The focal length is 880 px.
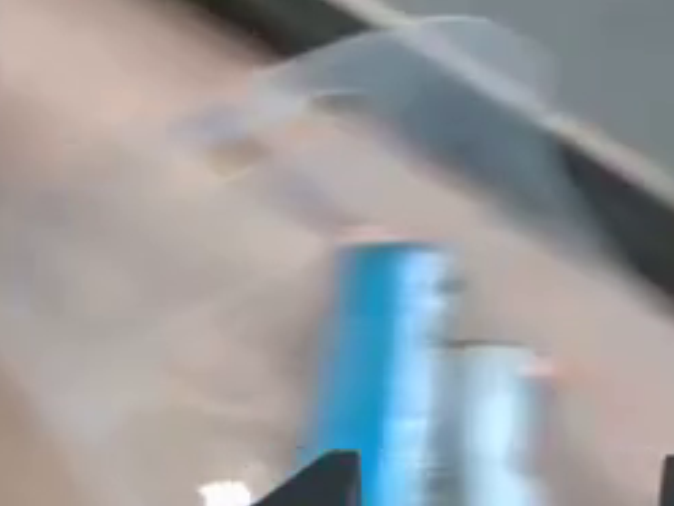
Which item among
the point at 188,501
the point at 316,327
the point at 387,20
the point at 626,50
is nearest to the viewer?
the point at 188,501

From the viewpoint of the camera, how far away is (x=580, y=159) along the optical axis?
308mm

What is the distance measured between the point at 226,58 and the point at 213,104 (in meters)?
0.020

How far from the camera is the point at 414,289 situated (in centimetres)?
24.6

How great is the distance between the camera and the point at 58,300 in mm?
261

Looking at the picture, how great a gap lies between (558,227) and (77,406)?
163 millimetres

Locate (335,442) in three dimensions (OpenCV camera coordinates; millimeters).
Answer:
(0, 47, 215)

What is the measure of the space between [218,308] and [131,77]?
0.087 metres

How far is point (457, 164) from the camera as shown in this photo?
306 millimetres

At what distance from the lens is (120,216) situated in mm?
277

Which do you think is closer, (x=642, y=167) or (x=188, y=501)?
(x=188, y=501)

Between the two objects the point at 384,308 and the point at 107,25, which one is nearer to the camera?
the point at 384,308

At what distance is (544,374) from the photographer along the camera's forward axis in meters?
0.272

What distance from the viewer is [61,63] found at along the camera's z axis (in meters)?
0.301

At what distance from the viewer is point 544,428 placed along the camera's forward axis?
263 millimetres

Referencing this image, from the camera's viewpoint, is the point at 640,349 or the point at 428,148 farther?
the point at 428,148

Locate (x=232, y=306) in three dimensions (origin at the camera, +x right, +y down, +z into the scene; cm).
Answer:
(-3.0, 1.6, 26.8)

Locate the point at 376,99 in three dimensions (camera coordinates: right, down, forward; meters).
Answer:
(0.015, -0.053, 0.312)

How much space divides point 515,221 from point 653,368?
0.067 m

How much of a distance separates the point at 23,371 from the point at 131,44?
11.9 cm

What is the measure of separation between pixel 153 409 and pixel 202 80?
0.381 feet

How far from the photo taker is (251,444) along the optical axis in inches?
9.77

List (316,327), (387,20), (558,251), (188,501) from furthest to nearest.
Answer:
(387,20)
(558,251)
(316,327)
(188,501)
